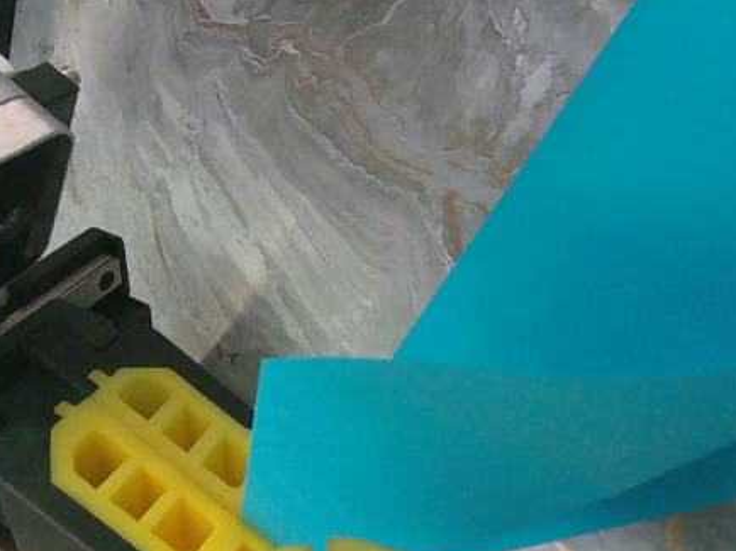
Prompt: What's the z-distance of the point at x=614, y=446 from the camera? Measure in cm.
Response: 10.8

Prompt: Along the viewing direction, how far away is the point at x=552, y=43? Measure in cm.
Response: 13.2

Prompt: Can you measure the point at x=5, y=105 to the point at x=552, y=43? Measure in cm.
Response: 9.9

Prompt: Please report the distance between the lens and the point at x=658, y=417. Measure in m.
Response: 0.105

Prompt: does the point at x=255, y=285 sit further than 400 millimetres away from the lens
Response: no

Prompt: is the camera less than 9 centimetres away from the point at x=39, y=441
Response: no

